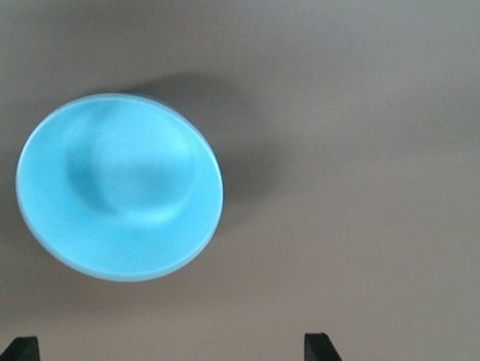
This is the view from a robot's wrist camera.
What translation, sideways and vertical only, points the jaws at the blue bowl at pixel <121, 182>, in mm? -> left: 43 mm; up: 40 mm
